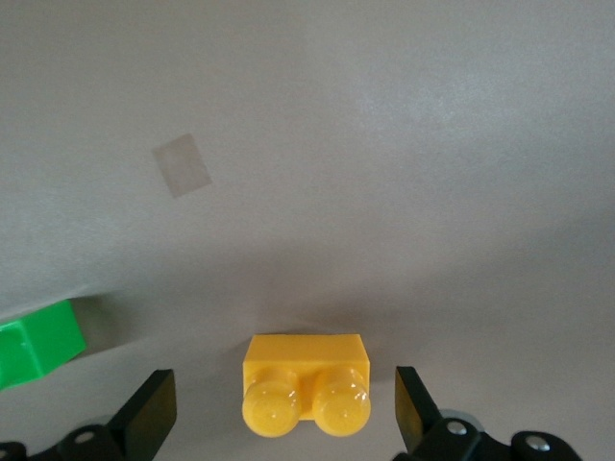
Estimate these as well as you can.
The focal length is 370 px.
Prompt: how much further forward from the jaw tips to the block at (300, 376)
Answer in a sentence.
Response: The block at (300, 376) lies ahead of the gripper tips, along the gripper axis, by 0.7 inches.

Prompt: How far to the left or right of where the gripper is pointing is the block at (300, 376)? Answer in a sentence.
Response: Measured sideways from the fingers, the position of the block at (300, 376) is 0.2 inches right.

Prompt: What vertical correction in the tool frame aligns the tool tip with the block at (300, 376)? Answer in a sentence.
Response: The up/down offset of the block at (300, 376) from the tool axis, in the end effector's frame, is 0.4 inches down.

